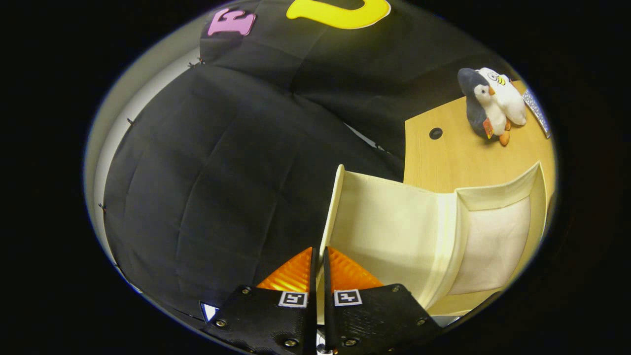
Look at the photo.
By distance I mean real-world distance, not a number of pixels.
Going straight from the spot at (424, 154) to the spot at (266, 197) covers 647 mm.
Relative to the camera, the spot at (257, 171) sits at a depth of 661 mm.
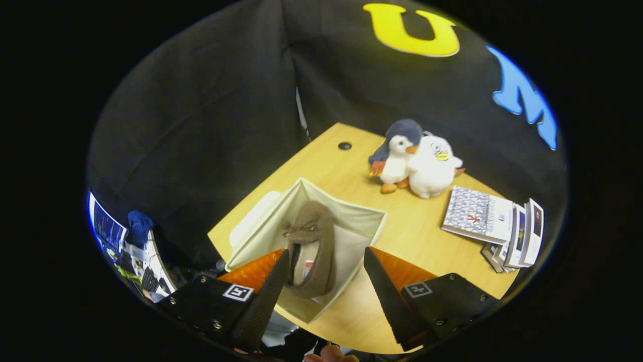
Going straight from the spot at (249, 195) to the spot at (381, 270) covers 509 mm.
Relative to the camera, the bench seen at (346, 171) sits at a depth of 557 mm.
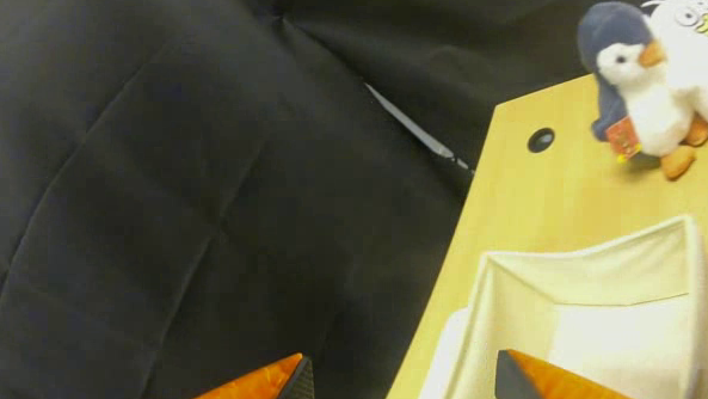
Going straight from the fabric box seen at (583, 331) to the spot at (268, 206) covers 705 mm.
Relative to the camera, the spot at (159, 361) sits at a depth of 732 mm.
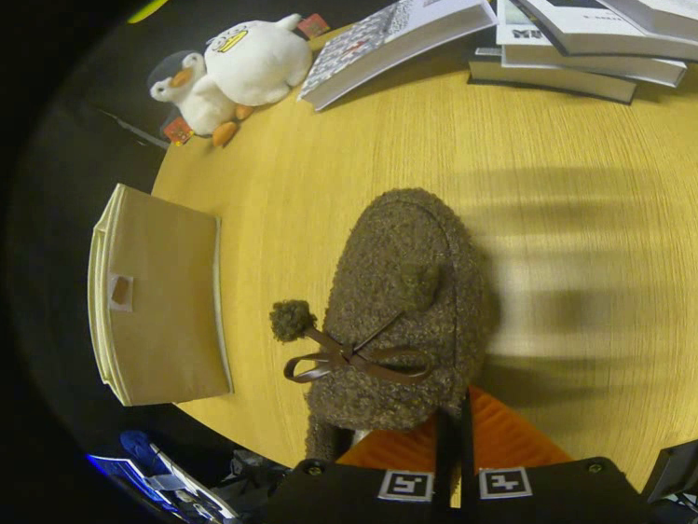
Going straight from the spot at (484, 241) to the wooden table seen at (642, 249) covers 127 mm.
Relative to the camera, the spot at (386, 475) sits at a depth of 66 mm.
